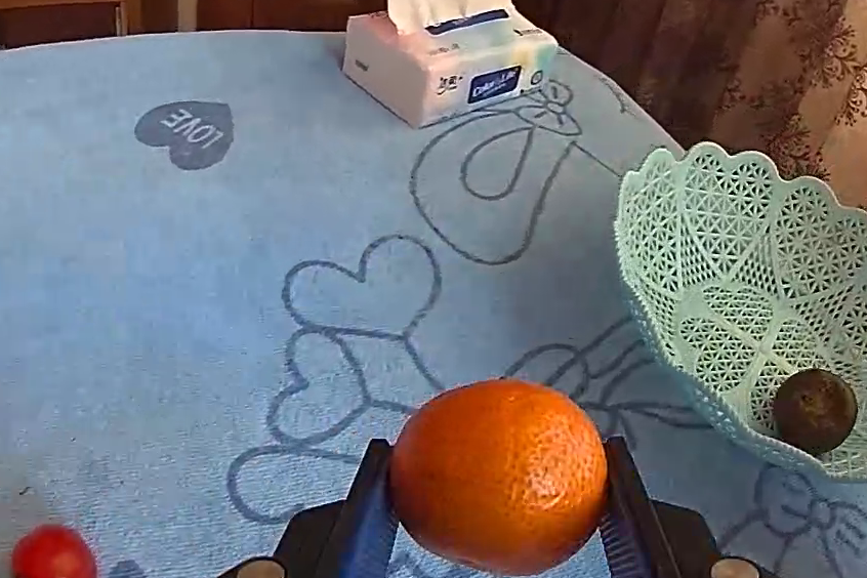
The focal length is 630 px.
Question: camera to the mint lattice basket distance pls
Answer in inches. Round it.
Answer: 14

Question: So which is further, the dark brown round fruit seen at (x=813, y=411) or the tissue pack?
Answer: tissue pack

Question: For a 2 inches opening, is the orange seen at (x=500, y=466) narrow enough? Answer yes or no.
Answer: yes

